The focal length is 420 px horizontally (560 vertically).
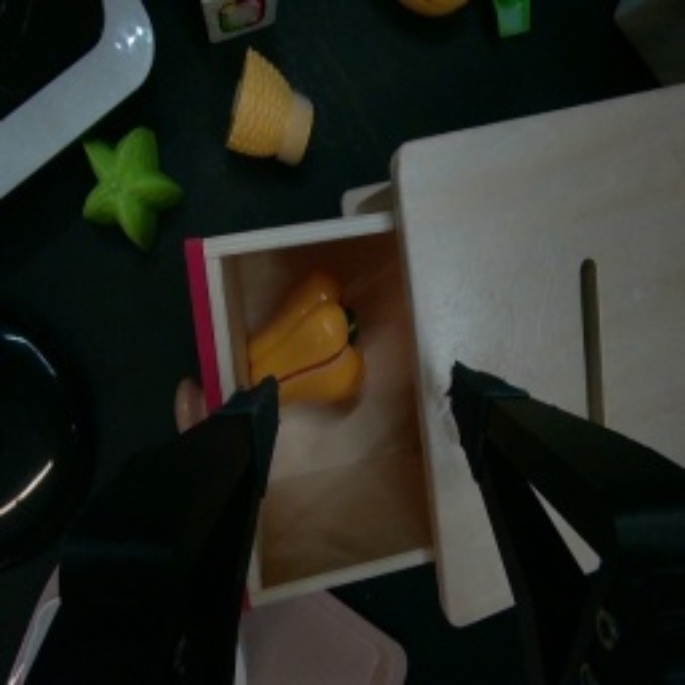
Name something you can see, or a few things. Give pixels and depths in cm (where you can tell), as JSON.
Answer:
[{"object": "drawer", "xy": [301, 402]}, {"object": "little wooden box", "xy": [523, 322], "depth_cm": 16.4}, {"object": "yellow toy pepper", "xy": [303, 343], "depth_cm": 20.9}]

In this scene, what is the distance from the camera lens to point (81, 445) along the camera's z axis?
22.6 cm

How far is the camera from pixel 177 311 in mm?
233

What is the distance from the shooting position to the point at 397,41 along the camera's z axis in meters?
0.241

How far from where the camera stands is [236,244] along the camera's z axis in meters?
0.157

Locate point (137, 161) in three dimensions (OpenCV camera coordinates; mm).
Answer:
(-103, -67, 208)

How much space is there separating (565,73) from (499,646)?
292 mm

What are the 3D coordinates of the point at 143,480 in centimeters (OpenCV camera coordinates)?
(-4.1, 2.1, 8.4)

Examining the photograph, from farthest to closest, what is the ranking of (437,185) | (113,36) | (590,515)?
1. (113,36)
2. (437,185)
3. (590,515)

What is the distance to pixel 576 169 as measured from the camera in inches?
6.43

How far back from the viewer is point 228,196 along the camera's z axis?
0.232 meters

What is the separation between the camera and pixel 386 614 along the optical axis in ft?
0.905

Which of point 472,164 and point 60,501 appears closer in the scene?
point 472,164

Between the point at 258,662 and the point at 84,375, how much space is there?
0.168 meters

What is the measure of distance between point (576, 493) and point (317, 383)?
0.143 meters

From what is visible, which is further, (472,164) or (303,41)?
(303,41)

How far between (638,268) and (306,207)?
16.2cm

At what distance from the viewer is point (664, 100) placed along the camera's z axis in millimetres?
171
